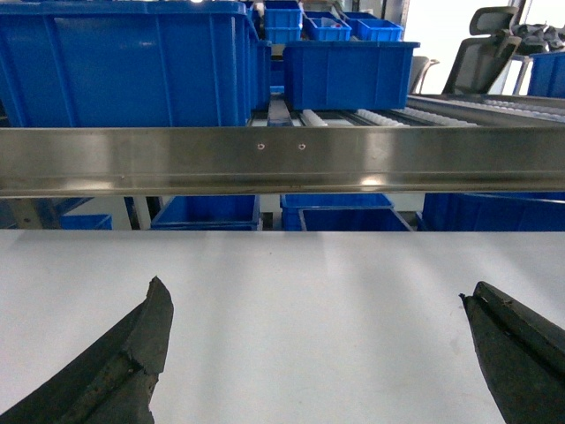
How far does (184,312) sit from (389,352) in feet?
0.806

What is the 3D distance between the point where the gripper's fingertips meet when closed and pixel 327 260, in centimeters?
44.0

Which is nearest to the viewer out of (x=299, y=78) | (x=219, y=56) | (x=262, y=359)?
(x=262, y=359)

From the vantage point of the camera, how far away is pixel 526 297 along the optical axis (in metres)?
0.480

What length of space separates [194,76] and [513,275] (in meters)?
0.524

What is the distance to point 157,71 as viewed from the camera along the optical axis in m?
0.463

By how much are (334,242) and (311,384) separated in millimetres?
258

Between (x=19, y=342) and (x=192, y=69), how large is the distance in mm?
383

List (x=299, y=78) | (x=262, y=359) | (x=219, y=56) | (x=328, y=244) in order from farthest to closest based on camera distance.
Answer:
(x=299, y=78) > (x=328, y=244) > (x=219, y=56) > (x=262, y=359)

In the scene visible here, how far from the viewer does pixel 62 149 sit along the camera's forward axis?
19.08 inches

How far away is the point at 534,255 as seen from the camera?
561 mm

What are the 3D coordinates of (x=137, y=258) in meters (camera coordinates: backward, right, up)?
(-0.535, -0.231, -0.057)

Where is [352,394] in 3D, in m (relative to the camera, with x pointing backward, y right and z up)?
(-0.351, 0.059, -0.171)

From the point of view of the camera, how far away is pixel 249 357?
0.385 m

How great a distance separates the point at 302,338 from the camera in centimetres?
40.9

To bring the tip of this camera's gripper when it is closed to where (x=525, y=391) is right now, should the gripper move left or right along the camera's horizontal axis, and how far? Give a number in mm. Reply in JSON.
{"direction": "right", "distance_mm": 41}

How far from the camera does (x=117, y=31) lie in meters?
0.441

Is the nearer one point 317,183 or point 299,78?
point 317,183

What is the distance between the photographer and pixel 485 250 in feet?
1.875

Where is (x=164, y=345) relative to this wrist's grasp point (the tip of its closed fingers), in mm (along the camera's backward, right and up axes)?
(2, -44, -12)

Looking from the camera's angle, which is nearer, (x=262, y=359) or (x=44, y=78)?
(x=262, y=359)

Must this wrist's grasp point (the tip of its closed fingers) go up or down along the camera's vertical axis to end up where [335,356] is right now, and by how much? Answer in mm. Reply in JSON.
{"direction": "down", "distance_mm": 125}

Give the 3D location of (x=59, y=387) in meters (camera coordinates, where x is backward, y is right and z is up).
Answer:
(-0.070, -0.046, -0.033)

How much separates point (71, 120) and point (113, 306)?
25.7 centimetres

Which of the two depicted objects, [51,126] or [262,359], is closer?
[262,359]

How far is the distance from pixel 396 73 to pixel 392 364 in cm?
80.3

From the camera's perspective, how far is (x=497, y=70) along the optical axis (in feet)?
6.547
